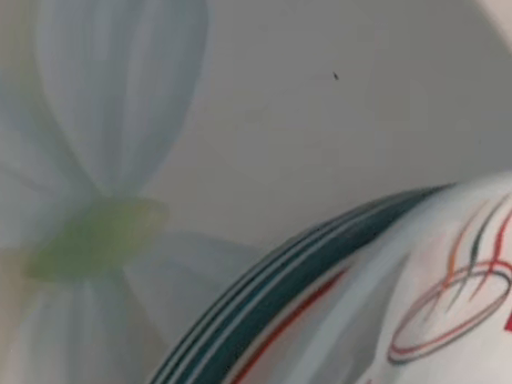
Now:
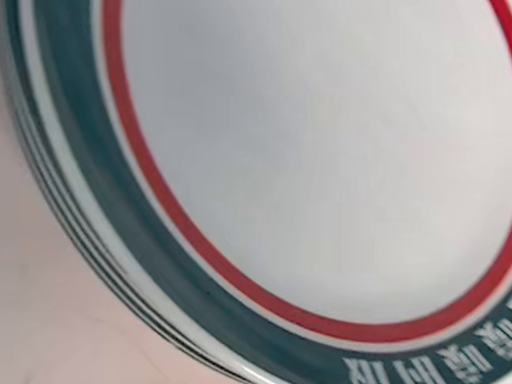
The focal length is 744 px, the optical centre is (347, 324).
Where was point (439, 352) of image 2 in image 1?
out of view
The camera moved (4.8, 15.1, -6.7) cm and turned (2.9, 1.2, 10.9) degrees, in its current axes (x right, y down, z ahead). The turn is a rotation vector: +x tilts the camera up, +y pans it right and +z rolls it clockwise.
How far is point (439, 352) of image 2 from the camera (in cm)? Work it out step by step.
Match in image 1: out of view, so can't triangulate
Estimated depth: about 23.4 cm
